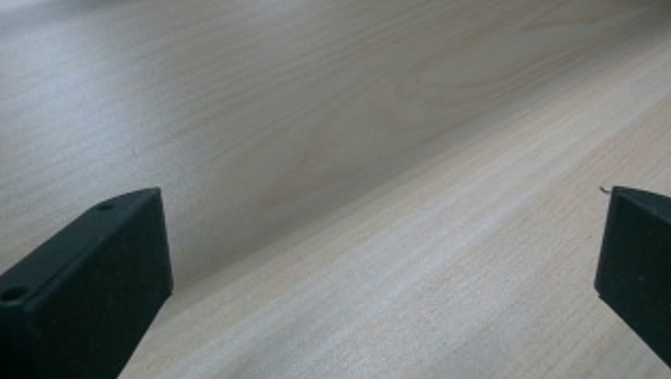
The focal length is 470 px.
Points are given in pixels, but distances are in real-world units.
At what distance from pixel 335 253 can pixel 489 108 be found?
4.13 inches

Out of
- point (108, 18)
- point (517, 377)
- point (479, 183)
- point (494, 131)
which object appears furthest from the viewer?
point (108, 18)

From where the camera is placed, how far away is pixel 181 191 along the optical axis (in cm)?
18.0

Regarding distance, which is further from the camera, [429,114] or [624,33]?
[624,33]

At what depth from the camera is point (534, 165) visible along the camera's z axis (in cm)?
18.6

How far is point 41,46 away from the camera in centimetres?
25.3

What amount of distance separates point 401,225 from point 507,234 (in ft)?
0.12

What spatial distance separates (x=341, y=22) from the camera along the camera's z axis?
10.44 inches

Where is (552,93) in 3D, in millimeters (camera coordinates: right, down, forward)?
(103, -46, 218)

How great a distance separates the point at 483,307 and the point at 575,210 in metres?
0.06

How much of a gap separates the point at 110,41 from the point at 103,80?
3.7cm

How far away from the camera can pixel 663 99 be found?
21.3cm

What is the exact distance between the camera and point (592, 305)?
0.475 feet

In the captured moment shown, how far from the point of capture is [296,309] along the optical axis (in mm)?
147

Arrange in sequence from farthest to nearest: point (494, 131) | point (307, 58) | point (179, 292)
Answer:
point (307, 58) → point (494, 131) → point (179, 292)

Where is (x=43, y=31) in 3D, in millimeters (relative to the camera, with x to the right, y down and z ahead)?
(-166, -91, 263)

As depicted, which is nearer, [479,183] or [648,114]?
[479,183]

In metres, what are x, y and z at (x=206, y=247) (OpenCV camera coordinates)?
(-0.044, 0.020, 0.163)

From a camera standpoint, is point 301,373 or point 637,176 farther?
point 637,176

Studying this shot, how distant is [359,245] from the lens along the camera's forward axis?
16.2cm

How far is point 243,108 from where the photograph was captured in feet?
0.70

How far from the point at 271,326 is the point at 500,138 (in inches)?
4.83

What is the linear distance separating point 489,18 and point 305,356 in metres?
0.22
